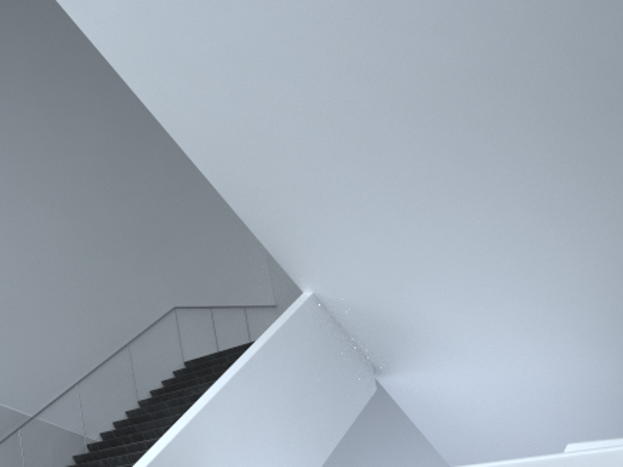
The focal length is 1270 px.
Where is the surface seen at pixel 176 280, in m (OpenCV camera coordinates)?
(-2.70, 0.94, 25.17)

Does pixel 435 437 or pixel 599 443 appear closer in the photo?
pixel 599 443

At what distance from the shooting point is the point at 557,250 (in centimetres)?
1395

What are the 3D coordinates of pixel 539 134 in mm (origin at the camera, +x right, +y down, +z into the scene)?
(2138, -921, 12273)

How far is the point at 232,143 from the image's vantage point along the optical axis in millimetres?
15664

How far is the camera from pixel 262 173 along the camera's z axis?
1596 cm

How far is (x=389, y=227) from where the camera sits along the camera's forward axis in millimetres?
15495

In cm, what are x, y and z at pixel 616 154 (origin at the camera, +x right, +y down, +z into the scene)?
(278, -71, 1193)

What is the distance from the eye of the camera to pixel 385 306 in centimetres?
1761

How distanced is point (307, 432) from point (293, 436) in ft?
1.44

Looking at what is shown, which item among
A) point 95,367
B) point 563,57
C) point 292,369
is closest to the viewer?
point 563,57

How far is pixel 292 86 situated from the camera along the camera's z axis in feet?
45.2

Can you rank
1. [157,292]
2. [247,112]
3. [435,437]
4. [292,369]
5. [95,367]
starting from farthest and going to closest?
[157,292]
[95,367]
[435,437]
[292,369]
[247,112]

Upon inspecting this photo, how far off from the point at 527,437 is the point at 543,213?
21.7 ft

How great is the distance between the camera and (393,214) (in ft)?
49.7

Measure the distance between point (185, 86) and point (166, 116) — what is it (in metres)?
1.02

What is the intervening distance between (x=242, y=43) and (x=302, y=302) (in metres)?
5.59

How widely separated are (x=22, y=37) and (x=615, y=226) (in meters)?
13.7

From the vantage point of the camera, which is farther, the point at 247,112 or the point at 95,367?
the point at 95,367

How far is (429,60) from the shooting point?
12118 mm

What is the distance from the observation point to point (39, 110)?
76.0 ft

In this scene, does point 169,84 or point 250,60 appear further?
point 169,84

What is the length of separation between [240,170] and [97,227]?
8124mm
